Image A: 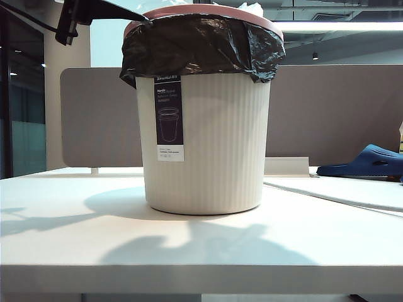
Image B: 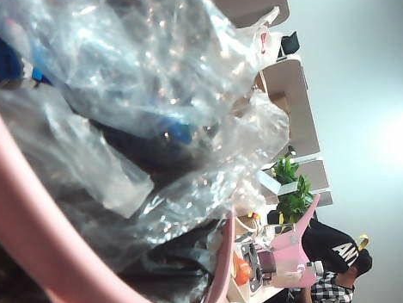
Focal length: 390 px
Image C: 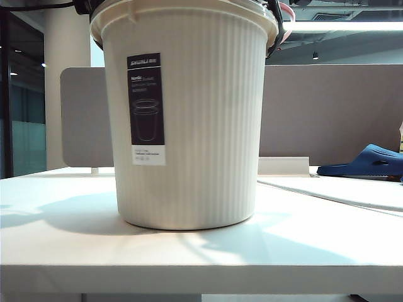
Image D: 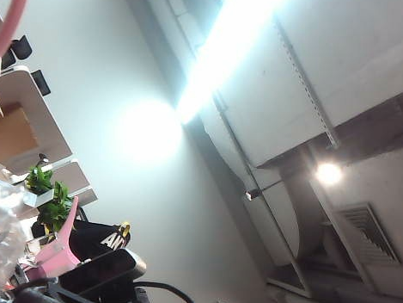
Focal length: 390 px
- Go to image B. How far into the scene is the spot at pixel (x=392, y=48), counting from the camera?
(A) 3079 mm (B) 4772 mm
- (B)
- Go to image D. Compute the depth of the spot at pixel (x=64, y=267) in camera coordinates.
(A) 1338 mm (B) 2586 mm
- (A)
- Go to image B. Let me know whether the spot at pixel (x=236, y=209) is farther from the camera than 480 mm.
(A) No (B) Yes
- (A)
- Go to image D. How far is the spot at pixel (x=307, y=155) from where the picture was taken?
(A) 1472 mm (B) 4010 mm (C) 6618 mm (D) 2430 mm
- (B)
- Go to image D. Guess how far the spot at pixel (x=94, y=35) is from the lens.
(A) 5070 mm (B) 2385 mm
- (A)
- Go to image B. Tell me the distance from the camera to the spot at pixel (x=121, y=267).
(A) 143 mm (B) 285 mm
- (A)
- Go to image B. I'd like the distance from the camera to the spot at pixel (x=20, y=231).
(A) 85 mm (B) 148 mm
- (A)
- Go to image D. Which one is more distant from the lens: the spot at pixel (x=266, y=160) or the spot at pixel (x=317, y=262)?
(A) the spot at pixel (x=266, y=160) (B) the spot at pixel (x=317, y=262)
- (B)
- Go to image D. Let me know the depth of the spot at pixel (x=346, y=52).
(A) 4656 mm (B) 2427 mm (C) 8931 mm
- (B)
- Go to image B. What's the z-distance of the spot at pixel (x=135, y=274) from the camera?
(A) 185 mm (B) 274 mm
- (A)
